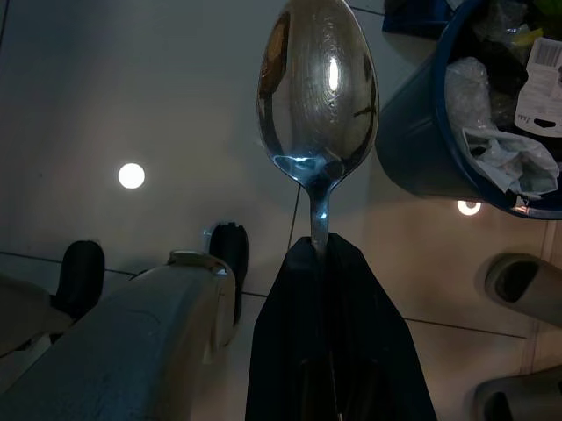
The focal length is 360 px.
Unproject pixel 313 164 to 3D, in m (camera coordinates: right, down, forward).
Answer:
(0.010, -0.013, 0.117)

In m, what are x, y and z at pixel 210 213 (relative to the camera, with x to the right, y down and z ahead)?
(-0.124, 0.014, 0.621)

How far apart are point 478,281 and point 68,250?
0.73m

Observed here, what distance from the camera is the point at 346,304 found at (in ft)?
0.24

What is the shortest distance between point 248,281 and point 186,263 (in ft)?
1.16

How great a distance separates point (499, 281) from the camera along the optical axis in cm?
65.7

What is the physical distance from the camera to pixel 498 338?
2.202 ft

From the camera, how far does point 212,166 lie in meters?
0.62

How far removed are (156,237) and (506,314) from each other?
0.66 meters

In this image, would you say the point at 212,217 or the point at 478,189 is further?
the point at 212,217

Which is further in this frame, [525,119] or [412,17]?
[412,17]

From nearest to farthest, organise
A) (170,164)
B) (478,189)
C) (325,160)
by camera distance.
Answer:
(325,160) → (478,189) → (170,164)

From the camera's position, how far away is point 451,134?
1.182ft

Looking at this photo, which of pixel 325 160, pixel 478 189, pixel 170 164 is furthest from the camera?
pixel 170 164

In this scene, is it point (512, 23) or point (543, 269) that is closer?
point (512, 23)

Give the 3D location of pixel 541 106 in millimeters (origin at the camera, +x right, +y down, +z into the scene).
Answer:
(283, -107, 387)

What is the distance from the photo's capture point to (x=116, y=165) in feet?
2.00

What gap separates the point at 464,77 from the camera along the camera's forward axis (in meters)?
0.37

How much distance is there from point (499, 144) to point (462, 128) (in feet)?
0.15

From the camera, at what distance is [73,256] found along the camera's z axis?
0.59 m

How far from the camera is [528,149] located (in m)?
0.37

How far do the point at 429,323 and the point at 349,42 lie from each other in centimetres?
66.0
